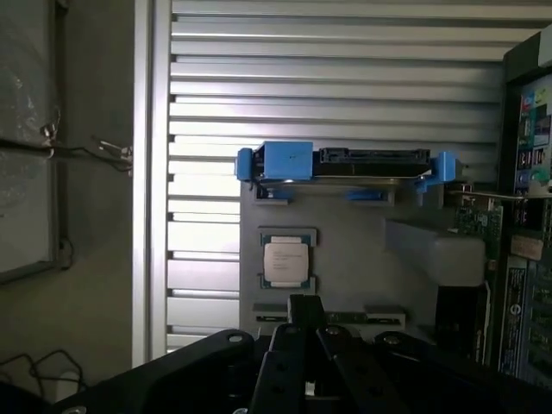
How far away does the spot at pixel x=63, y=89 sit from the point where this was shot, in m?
About 1.147 metres.
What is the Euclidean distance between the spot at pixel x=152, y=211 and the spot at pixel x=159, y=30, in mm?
About 184 millimetres.
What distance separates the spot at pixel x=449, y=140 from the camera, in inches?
About 13.3 inches.
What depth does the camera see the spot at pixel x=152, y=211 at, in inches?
About 13.9 inches.
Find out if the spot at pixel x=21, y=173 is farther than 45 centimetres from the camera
Yep.
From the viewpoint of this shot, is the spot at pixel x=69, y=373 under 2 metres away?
Yep.
